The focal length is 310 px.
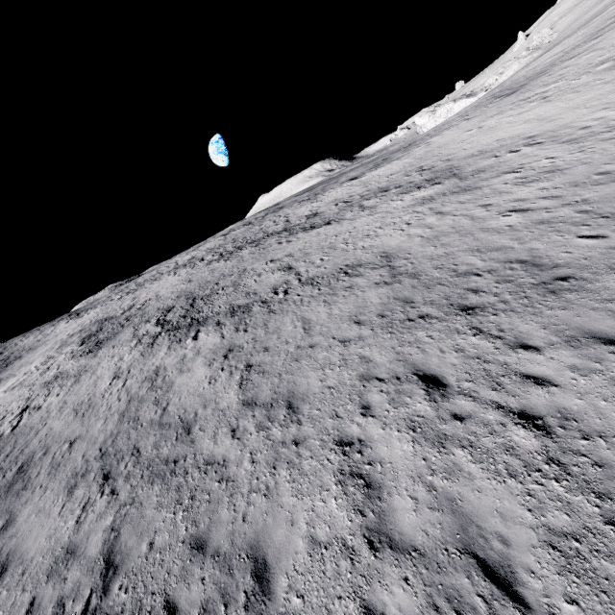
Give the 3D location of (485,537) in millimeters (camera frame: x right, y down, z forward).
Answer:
(3016, 3894, 5203)

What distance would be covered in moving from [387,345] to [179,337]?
43.7ft

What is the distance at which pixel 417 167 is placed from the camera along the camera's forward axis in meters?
28.1

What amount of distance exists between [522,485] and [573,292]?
19.9 feet

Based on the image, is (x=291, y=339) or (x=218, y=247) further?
(x=218, y=247)

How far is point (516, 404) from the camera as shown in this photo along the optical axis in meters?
6.84

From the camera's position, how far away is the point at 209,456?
9.17 metres

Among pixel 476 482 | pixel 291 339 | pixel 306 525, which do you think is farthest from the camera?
pixel 291 339

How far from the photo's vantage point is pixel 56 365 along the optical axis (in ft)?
85.7

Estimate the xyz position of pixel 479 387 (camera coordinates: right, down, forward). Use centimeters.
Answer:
(422, 196, 752)

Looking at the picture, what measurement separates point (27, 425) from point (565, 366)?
2366cm

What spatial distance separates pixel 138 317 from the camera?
2786cm

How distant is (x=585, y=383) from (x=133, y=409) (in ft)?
50.3

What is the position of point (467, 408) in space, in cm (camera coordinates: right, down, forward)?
(375, 237, 720)

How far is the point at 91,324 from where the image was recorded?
40.6 m

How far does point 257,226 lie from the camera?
50.0 metres

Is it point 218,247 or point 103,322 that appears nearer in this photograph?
point 103,322

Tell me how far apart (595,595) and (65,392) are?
23.4 metres

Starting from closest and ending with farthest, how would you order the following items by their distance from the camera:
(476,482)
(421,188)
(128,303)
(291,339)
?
(476,482)
(291,339)
(421,188)
(128,303)

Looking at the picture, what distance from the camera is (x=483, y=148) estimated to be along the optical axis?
2288cm

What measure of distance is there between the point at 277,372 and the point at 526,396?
296 inches

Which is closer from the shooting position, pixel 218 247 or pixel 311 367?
pixel 311 367

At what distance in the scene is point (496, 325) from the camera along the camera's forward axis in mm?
8922
